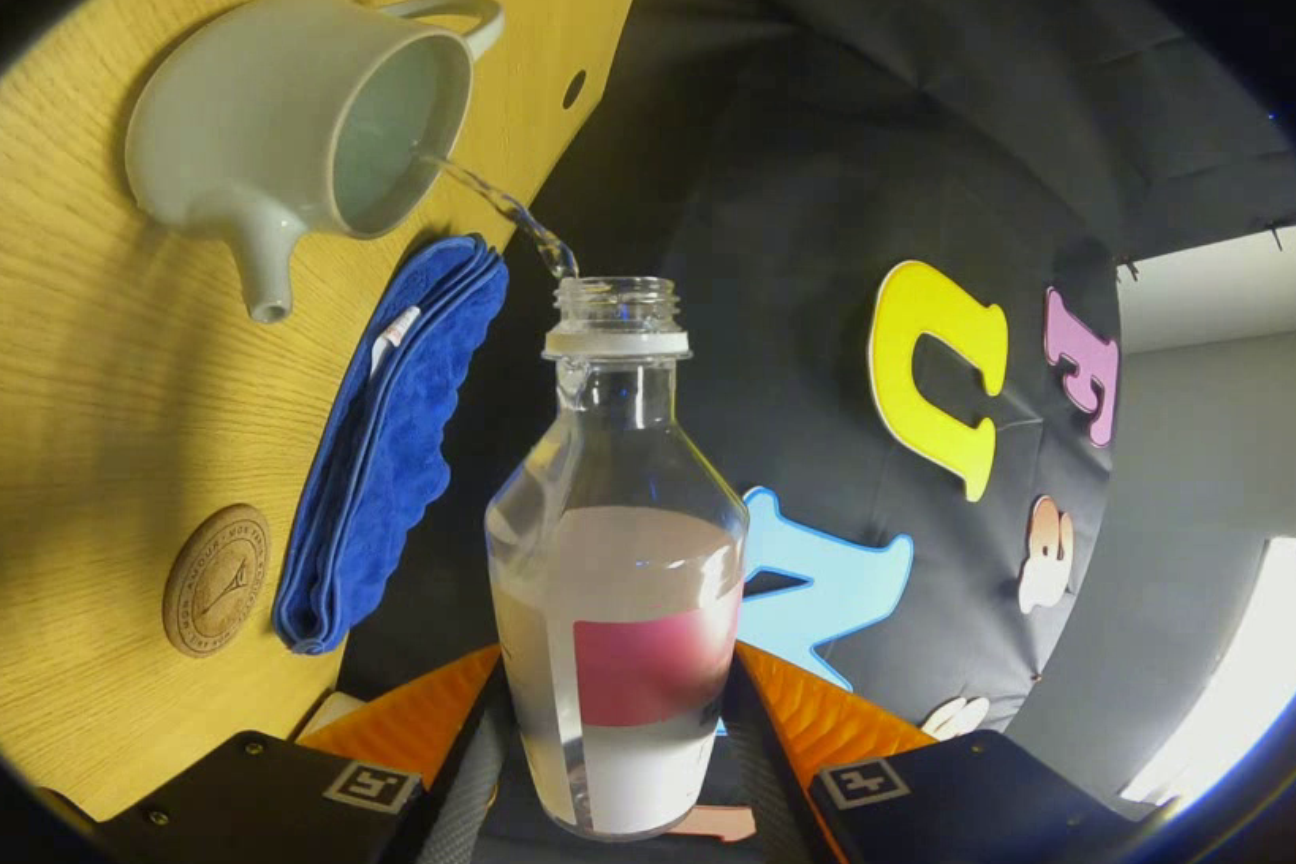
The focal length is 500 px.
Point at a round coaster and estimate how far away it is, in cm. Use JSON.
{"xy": [227, 554], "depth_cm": 16.6}
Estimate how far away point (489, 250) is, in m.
0.298
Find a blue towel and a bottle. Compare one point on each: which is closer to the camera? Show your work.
Blue towel: pixel (353, 549), depth ≈ 25.2 cm
Bottle: pixel (614, 518), depth ≈ 8.3 cm
Depths: 8.3 < 25.2
Closer: bottle
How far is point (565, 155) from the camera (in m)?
0.466
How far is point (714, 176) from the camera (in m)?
0.478
